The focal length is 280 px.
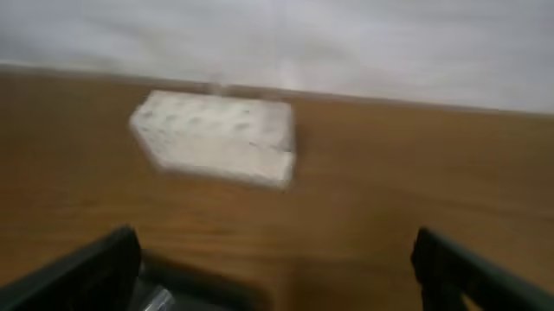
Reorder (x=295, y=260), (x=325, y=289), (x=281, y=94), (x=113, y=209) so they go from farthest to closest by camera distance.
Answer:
1. (x=281, y=94)
2. (x=113, y=209)
3. (x=295, y=260)
4. (x=325, y=289)

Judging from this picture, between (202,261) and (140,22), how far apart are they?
38.2 cm

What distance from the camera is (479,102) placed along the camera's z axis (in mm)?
418

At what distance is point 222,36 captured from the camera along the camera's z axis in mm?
434

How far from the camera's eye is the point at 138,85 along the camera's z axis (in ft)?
1.985

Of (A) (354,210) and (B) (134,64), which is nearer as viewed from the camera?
(A) (354,210)

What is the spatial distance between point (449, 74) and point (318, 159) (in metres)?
0.221

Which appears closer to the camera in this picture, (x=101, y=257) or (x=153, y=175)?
(x=101, y=257)

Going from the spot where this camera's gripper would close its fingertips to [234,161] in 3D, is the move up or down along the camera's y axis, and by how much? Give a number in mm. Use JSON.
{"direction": "up", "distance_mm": 26}

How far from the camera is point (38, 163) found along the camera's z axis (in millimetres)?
457

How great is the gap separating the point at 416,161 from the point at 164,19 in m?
0.434

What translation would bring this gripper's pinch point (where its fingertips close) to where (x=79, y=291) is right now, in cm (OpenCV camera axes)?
(-5.0, 0.4, -2.8)

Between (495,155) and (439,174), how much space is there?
0.311 ft

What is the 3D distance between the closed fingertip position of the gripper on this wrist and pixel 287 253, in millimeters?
237

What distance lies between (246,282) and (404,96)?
1.165ft

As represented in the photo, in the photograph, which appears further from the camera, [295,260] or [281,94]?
[281,94]

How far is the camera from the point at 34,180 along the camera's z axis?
0.431 metres

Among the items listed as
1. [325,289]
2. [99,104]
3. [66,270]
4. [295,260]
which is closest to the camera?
[66,270]

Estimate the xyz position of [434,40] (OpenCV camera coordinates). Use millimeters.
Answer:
(208, -157, 370)

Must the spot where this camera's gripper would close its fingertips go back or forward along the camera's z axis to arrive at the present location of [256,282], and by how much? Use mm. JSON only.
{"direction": "forward", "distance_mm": 202}

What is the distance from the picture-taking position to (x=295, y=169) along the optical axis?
0.408m

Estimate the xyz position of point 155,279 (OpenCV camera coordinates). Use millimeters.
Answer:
(-133, 132, 305)

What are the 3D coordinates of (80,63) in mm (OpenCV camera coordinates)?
(-379, -184, 541)

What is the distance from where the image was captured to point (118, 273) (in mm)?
84

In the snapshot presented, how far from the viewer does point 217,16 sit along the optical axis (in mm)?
414

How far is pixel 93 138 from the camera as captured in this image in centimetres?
49.3

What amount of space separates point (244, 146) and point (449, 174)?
0.280 meters
